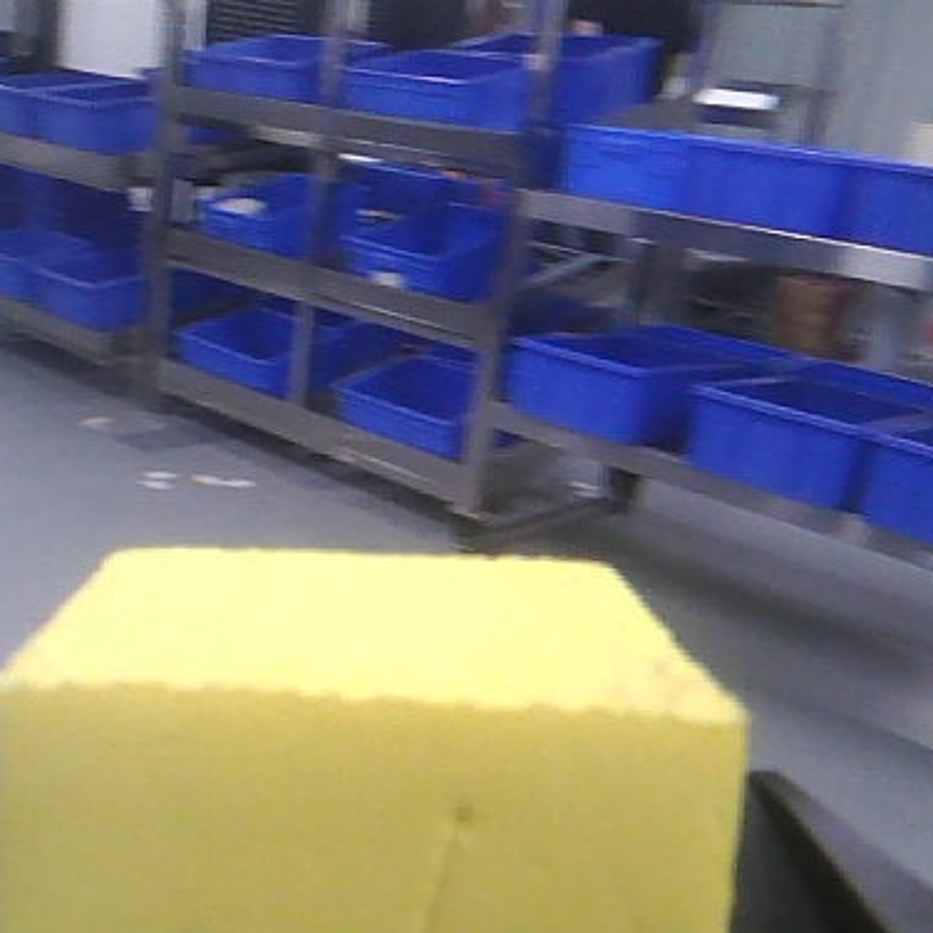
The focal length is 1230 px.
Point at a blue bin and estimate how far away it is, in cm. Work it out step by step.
Pixel: (792, 440)
Edges: (693, 413), (868, 456)
Apparent size = √((868 − 693)² + (456 − 413)²) = 180 px
Actual size ≈ 35.5 cm
Distance from the camera = focal length × actual size / apparent size = 1230 × 35.5 / 180 = 242.6 cm
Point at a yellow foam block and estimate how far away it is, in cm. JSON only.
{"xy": [363, 837], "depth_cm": 8.2}
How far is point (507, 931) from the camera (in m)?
0.085
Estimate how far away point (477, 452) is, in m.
2.940
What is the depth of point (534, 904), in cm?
8.5
